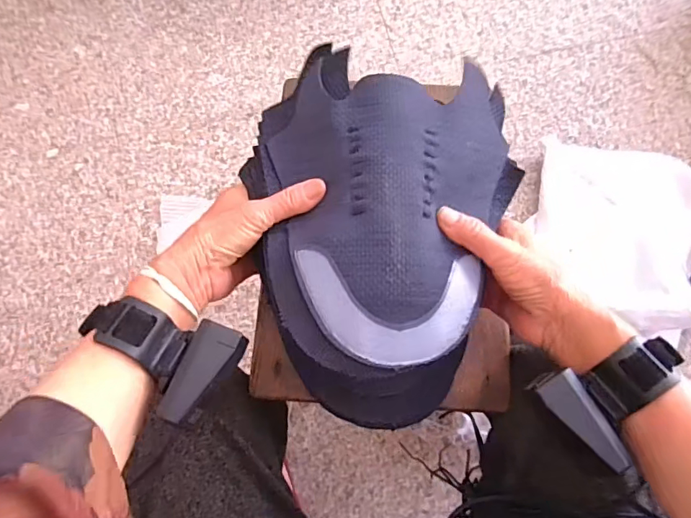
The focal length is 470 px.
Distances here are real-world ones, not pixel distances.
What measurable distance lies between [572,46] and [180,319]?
103.1 centimetres

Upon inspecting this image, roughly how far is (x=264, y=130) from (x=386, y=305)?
18.5cm

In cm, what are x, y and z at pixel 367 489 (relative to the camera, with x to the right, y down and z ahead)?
(3.5, 37.1, 76.4)

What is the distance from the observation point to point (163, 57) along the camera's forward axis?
98.9 centimetres

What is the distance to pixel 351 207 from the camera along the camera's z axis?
346 mm

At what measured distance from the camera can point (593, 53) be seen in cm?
99.8

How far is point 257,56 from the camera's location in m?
0.998

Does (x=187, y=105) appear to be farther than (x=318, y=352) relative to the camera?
Yes

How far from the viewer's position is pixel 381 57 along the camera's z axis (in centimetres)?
99.6

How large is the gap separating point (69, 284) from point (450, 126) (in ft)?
2.500

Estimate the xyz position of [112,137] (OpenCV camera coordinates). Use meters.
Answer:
(-0.458, -0.240, 0.933)

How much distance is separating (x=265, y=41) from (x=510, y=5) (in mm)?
539

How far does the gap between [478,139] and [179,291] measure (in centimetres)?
25.9

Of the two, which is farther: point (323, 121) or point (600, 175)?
point (600, 175)

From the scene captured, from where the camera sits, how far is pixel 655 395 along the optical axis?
296 millimetres

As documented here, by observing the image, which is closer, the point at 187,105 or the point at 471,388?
the point at 471,388

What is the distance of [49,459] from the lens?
0.242 metres

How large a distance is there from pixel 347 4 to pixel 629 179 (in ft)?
2.230

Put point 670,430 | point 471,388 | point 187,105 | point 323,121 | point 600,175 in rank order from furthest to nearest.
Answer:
point 187,105 → point 600,175 → point 471,388 → point 323,121 → point 670,430

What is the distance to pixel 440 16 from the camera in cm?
102.8

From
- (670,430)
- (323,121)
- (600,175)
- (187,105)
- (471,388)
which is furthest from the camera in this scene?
(187,105)

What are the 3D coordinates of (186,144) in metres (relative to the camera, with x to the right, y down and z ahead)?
(-0.314, -0.227, 0.935)

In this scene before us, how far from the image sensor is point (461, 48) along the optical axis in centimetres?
100.3
